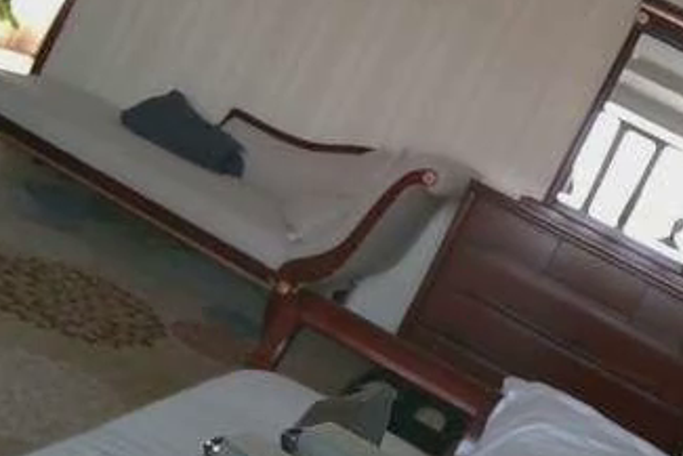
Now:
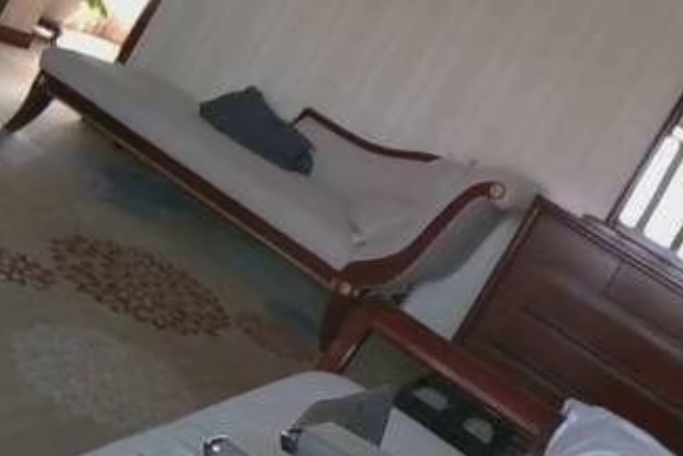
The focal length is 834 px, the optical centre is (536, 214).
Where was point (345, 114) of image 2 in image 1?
[273, 112]
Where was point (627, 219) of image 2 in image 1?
[568, 198]
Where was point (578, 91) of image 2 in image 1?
[508, 73]
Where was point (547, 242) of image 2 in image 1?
[485, 226]
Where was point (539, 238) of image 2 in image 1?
[476, 223]
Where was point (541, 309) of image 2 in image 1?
[484, 294]
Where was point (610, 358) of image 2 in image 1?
[556, 336]
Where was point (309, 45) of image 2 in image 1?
[231, 44]
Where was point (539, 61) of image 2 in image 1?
[466, 46]
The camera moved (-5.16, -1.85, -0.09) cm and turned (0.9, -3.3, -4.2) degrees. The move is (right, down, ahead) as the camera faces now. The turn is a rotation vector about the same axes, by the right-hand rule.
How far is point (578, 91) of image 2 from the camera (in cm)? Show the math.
In image 1: (508, 73)
Lens distortion: small
Corrected for the turn = (508, 73) rotated by (-0.9, 3.3, 4.2) degrees = (566, 87)
Shift in x = 566 - 578 = -12 px
Pixels from centre = 566 - 536 = 30 px
Depth = (focal length * move right - pixels from centre * move ahead) / shift = (834 * (-5.16) - 30 * (-0.09)) / (-12) = (-4303.44 - (-2.7)) / (-12) = -4300.74 / (-12) = 358.4 cm
